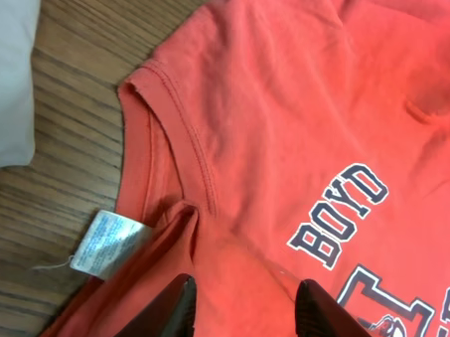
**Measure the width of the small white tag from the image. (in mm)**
24 millimetres or so.

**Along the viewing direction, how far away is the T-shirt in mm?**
Maybe 231 millimetres.

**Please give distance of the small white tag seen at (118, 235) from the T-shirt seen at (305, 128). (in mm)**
Around 142 millimetres, point to point.

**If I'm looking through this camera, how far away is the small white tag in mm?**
Somewhere near 167 millimetres.

